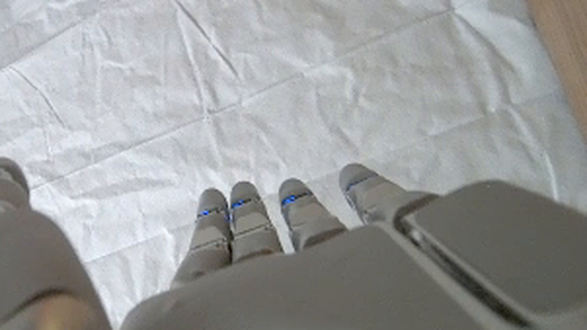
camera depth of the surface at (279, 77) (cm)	55.6
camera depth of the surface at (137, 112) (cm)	57.0
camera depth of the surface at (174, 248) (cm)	54.6
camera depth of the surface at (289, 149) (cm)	54.5
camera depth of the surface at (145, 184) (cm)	55.8
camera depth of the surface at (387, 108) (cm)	54.2
